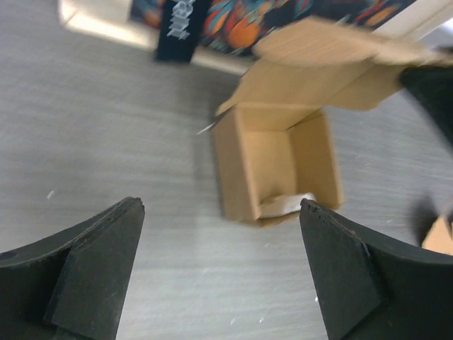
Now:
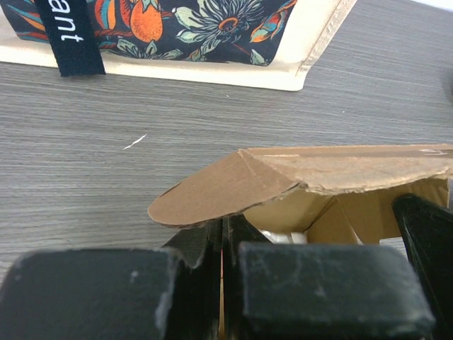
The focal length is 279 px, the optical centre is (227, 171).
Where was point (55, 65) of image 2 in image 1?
[145, 46]
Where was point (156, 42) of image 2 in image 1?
[243, 48]
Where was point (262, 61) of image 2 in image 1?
hidden
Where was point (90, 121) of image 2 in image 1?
[172, 104]
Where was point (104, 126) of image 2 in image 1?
[183, 110]
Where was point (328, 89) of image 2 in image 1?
hidden
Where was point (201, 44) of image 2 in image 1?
hidden
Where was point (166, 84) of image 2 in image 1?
[232, 78]
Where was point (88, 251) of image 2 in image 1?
on the gripper
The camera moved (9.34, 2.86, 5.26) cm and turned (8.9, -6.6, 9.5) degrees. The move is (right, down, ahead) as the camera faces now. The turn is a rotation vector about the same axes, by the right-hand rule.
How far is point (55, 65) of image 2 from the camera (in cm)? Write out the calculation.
Match in image 1: (145, 46)
Lens distortion: small
Without the rotation = (145, 46) rotated by (-8.9, 6.6, -9.5) degrees = (168, 109)
Shift in x = 168 − 55 = 113 px
Pixels from centre = 168 − 227 = -59 px
Depth = (focal length × move right − pixels from centre × move ahead) / shift = (279 × 9.34 − (-59) × 5.26) / 113 = (2605.86 − (-310.34)) / 113 = 2916.2 / 113 = 25.8 cm
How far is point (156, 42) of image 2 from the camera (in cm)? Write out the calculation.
Match in image 1: (243, 48)
Lens distortion: small
Without the rotation = (243, 48) rotated by (-8.9, 6.6, -9.5) degrees = (258, 92)
Shift in x = 258 − 156 = 102 px
Pixels from centre = 258 − 227 = 31 px
Depth = (focal length × move right − pixels from centre × move ahead) / shift = (279 × 9.34 − 31 × 5.26) / 102 = (2605.86 − 163.06) / 102 = 2442.8 / 102 = 23.9 cm
